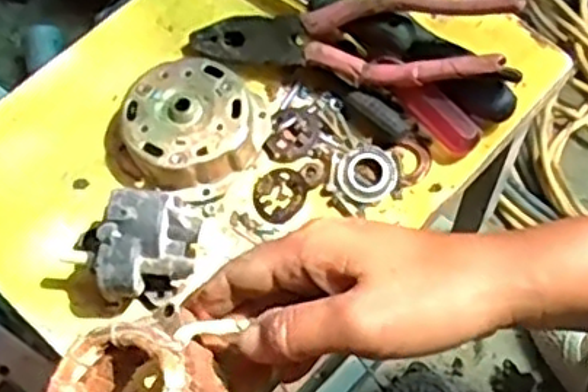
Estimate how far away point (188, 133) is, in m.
0.46
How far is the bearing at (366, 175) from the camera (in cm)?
47.8
